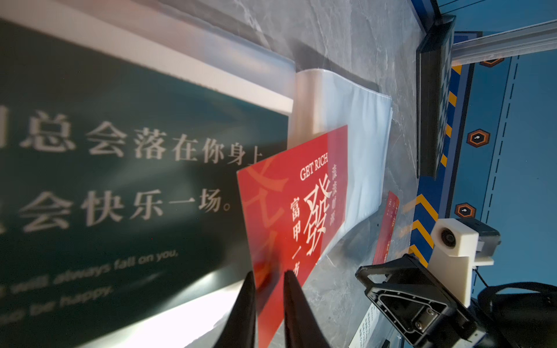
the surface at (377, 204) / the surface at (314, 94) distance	22.0cm.
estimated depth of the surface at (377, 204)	28.9cm.
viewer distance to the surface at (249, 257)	11.4cm.
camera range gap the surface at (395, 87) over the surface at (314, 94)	18.1cm.
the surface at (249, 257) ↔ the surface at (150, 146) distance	7.7cm.
